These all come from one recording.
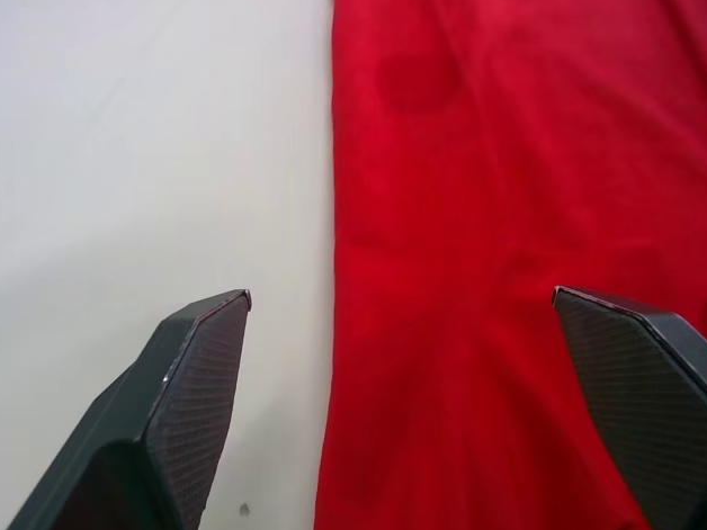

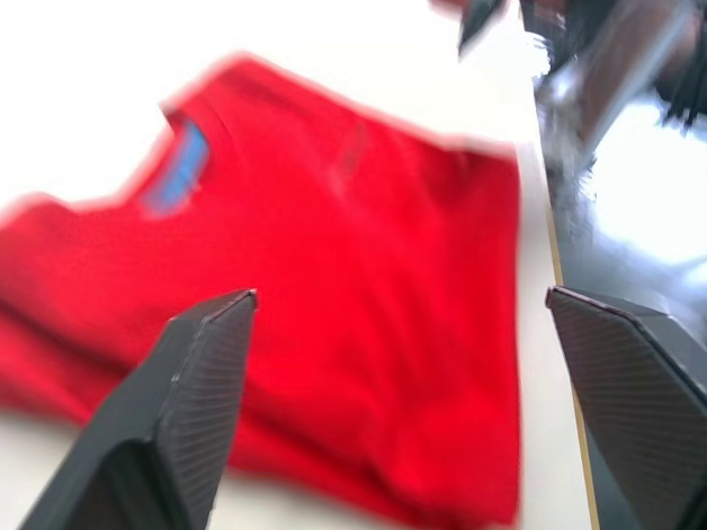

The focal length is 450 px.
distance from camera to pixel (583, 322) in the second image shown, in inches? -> The distance between the camera and pixel (583, 322) in the second image shown comes out to 3.4 inches.
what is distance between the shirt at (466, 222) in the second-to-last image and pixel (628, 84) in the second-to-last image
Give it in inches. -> Pixel (628, 84) in the second-to-last image lies at a distance from the shirt at (466, 222) in the second-to-last image of about 4.7 inches.
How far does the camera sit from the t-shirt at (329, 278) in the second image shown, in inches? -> The distance between the camera and the t-shirt at (329, 278) in the second image shown comes out to 8.4 inches.
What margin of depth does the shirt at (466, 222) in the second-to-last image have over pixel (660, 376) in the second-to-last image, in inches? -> Behind pixel (660, 376) in the second-to-last image, at a greater camera distance, sits the shirt at (466, 222) in the second-to-last image, by 4.0 inches.
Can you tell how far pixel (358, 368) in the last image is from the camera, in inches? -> The z-distance from the camera to pixel (358, 368) in the last image is 7.2 inches.
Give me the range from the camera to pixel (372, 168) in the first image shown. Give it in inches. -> The distance between the camera and pixel (372, 168) in the first image shown comes out to 7.2 inches.
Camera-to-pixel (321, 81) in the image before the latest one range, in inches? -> Pixel (321, 81) in the image before the latest one appears at a camera distance of 8.9 inches.
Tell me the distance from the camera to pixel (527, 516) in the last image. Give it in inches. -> In camera coordinates, pixel (527, 516) in the last image has a depth of 6.2 inches.
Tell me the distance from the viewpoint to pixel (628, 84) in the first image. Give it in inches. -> Relative to the camera, pixel (628, 84) in the first image sits at a depth of 8.1 inches.
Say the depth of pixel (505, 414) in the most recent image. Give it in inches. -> Pixel (505, 414) in the most recent image appears at a camera distance of 7.1 inches.
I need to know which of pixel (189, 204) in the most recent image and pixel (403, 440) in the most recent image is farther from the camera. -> Measured from the camera, the farther of pixel (189, 204) in the most recent image and pixel (403, 440) in the most recent image is pixel (189, 204) in the most recent image.
